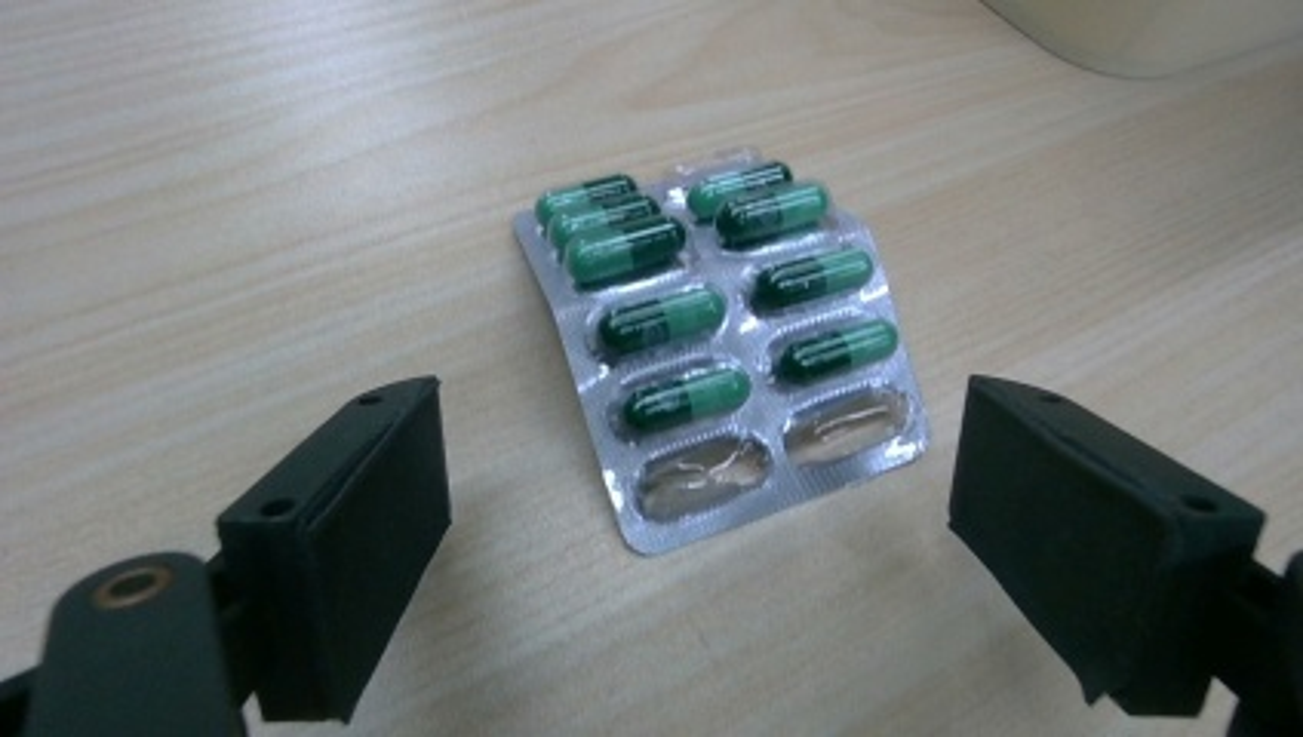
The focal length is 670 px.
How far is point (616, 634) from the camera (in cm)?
10.2
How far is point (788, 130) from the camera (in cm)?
16.3
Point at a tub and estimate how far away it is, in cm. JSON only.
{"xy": [1135, 32], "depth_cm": 17.2}
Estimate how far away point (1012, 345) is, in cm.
13.4
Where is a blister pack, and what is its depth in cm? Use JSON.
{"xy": [723, 336], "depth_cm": 11.1}
